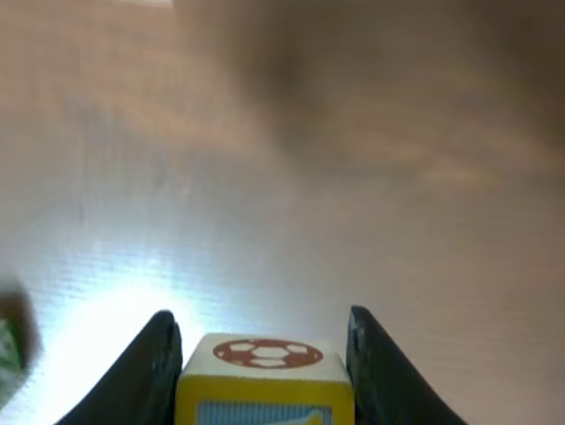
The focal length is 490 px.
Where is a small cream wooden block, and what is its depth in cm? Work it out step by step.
Position in the image: (266, 397)
Endpoints: (177, 390), (352, 390)
Apparent size = 352 - 177 = 175 px
Actual size ≈ 2.7 cm
Distance = focal length · actual size / apparent size = 490 · 2.7 / 175 = 7.6 cm
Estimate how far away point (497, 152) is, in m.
0.22
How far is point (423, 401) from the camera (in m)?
0.06
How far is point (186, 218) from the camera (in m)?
0.22
